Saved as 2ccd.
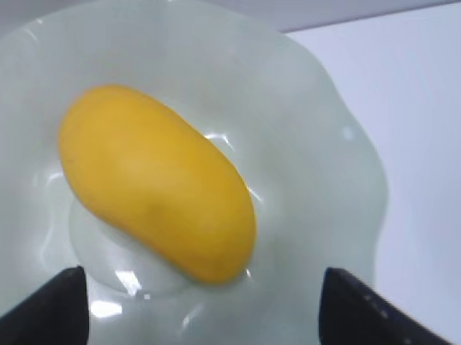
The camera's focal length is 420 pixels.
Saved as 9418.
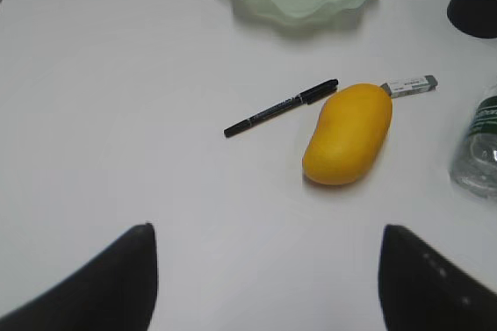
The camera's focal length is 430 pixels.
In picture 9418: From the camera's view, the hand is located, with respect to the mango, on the left.
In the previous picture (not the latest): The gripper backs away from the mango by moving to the right.
